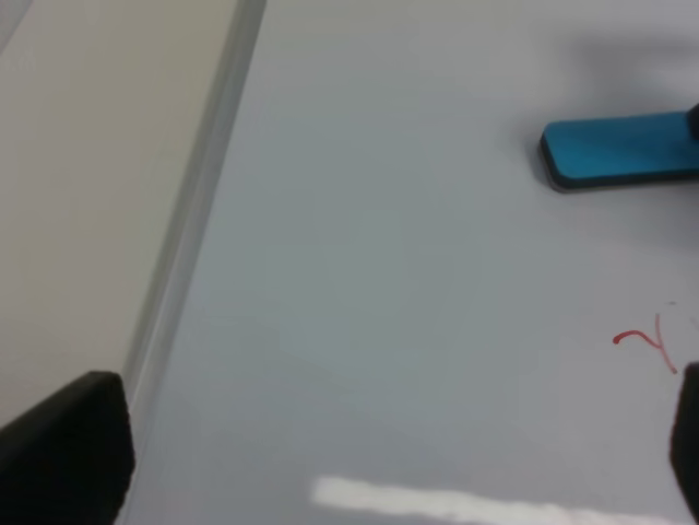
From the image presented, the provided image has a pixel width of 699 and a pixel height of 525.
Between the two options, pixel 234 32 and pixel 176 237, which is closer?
pixel 176 237

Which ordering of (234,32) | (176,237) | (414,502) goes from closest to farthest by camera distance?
1. (414,502)
2. (176,237)
3. (234,32)

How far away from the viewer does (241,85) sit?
0.54 meters

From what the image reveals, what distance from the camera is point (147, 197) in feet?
1.56

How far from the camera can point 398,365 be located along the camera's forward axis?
0.40 metres

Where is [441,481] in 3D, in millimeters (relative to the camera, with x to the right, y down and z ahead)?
(49, 118, 354)

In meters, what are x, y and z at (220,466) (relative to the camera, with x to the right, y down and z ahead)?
(-0.068, 0.110, 0.355)

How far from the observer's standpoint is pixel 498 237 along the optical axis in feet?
1.49

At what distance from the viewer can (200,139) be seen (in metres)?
0.51

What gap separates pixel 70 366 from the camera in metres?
0.39

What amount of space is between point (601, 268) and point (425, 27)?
259 mm

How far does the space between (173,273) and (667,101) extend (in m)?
0.40

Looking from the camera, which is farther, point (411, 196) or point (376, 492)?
point (411, 196)

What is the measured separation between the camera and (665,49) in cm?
55.5

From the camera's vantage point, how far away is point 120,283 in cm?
42.9

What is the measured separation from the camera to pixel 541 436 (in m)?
0.37

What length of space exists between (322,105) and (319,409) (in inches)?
9.91

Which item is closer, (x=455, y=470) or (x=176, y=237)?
(x=455, y=470)

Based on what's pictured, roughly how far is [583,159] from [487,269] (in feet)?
0.37

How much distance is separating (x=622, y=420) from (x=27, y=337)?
35.2 cm

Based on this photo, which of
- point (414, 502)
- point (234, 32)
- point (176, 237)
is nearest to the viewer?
point (414, 502)

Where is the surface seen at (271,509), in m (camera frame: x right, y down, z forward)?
(-0.039, 0.128, 0.341)

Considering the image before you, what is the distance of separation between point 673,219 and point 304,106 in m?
0.28
